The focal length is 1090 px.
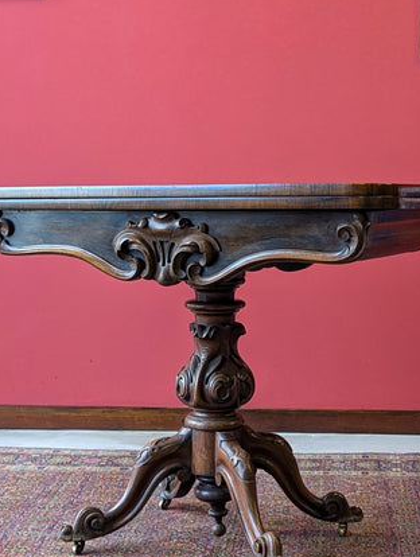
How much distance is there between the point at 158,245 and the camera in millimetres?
2358

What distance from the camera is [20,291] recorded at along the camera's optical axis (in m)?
4.01

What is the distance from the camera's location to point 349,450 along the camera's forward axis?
12.0ft

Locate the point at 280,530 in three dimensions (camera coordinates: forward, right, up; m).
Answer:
(2.80, 0.18, -0.65)

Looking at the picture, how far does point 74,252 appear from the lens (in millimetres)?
2429

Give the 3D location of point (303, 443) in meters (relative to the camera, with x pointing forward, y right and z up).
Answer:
(3.75, 0.32, -0.57)

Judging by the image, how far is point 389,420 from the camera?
12.8ft

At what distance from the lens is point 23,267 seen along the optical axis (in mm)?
4015

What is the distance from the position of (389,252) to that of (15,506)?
132 centimetres

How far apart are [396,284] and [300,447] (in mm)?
688

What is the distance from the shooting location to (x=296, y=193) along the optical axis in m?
2.15

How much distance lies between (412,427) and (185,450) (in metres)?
1.38

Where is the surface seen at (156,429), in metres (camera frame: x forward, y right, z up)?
(3.94, -0.19, -0.55)

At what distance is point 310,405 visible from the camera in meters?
3.94

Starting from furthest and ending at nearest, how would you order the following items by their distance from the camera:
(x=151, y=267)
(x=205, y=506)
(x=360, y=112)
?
(x=360, y=112)
(x=205, y=506)
(x=151, y=267)

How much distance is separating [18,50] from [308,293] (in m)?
1.37

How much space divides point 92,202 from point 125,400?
5.74ft

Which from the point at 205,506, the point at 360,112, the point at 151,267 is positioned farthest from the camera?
the point at 360,112

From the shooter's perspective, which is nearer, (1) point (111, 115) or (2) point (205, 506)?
(2) point (205, 506)

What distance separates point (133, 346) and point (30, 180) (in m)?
0.71

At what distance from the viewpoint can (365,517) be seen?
9.52ft

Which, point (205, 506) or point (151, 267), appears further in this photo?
point (205, 506)
